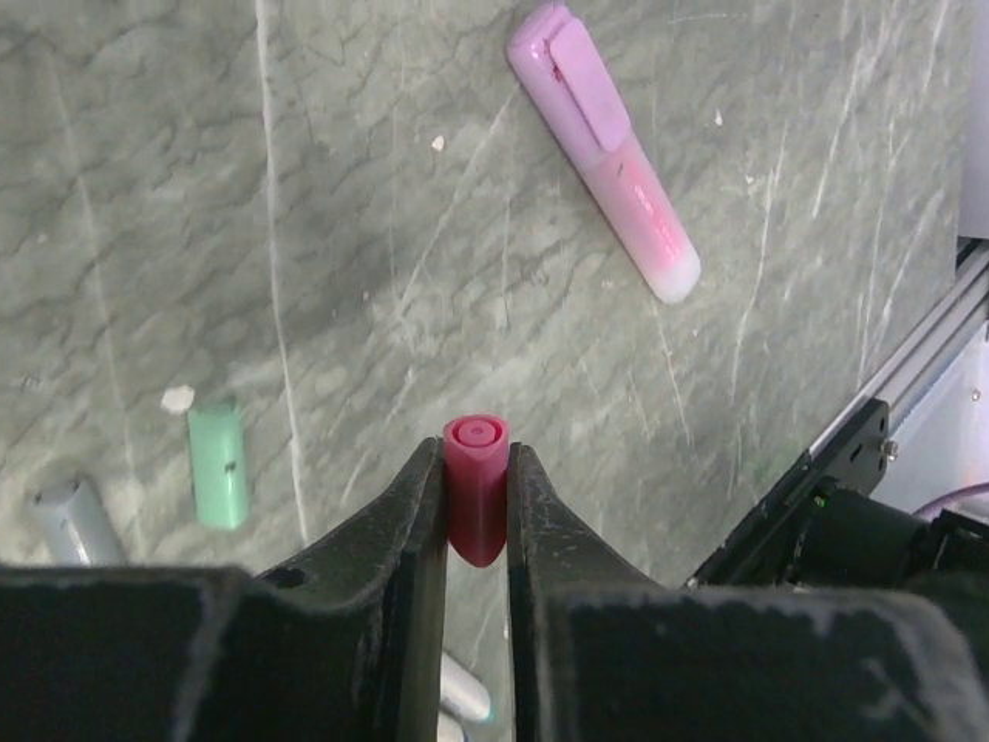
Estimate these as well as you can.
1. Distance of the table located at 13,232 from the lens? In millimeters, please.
134mm
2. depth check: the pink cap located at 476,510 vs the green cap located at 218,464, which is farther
the green cap
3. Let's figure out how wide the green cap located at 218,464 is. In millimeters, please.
12mm
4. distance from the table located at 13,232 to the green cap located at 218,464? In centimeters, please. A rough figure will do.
7cm
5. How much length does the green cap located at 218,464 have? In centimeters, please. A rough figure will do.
3cm
